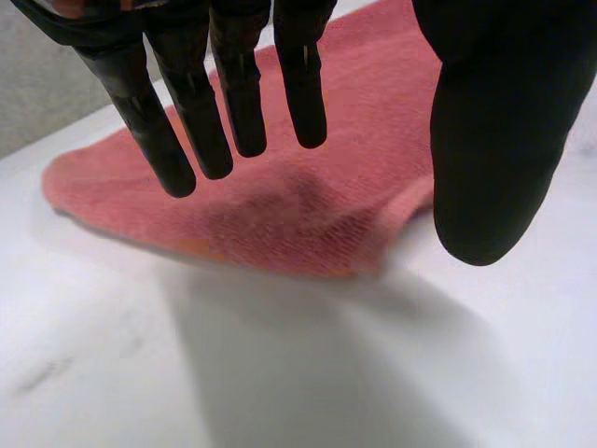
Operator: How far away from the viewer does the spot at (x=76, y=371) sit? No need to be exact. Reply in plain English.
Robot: Its depth is about 17 cm.
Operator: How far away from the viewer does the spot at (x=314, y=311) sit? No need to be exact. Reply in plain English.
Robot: Its depth is about 16 cm.
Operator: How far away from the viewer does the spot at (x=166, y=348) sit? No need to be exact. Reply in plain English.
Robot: Its depth is about 17 cm.
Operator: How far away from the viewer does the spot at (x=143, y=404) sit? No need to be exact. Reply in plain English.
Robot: Its depth is about 15 cm.
